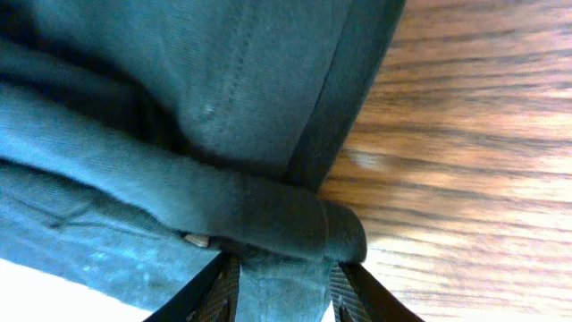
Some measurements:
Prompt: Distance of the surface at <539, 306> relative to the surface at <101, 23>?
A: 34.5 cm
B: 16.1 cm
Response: B: 16.1 cm

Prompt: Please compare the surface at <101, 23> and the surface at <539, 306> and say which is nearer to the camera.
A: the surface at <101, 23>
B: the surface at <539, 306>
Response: A: the surface at <101, 23>

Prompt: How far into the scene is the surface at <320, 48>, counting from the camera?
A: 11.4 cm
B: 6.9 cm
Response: B: 6.9 cm

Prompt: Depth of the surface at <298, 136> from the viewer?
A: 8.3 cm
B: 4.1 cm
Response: A: 8.3 cm

